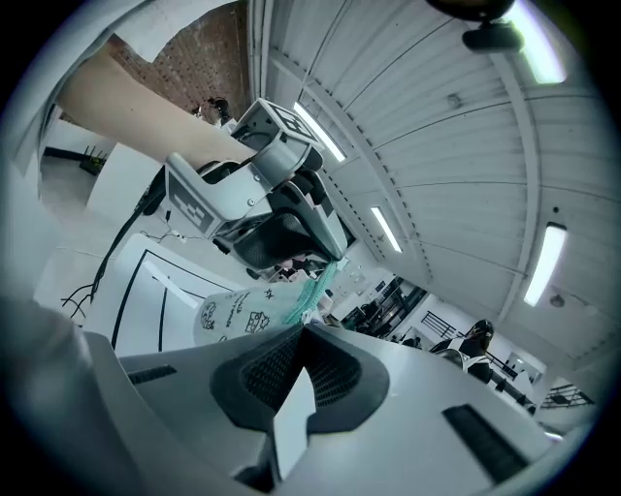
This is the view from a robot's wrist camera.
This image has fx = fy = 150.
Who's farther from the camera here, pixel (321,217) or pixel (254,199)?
Out of pixel (321,217) and pixel (254,199), the one further from the camera is pixel (321,217).
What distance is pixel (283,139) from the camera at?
From where the picture was taken, pixel (283,139) is about 0.3 feet away.
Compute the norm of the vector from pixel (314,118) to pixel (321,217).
In the real scene, pixel (314,118) and pixel (321,217) are separated by 8.4 feet, point to point.
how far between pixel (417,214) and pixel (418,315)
The actual distance between pixel (417,214) and pixel (418,315) is close to 16.1 feet.
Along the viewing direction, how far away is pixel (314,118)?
The distance between the camera and pixel (314,118) comes out to 5.7 feet.
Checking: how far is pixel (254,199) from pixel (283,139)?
Pixel (283,139) lies at a distance from pixel (254,199) of about 0.2 feet.
